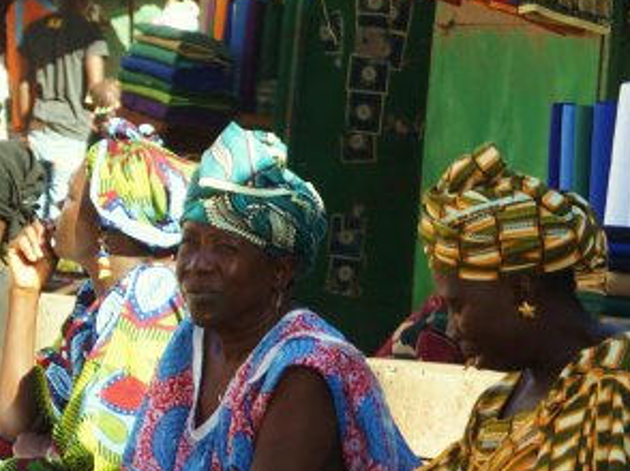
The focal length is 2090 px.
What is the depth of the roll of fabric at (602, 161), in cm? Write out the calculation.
Endpoints: (606, 100), (597, 214)
True size ≈ 33.4 cm
Size in pixels = √((606 - 597)² + (214 - 100)²) = 114 px
Depth = focal length × true size / size in pixels = 2090 × 33.4 / 114 = 612.3 cm
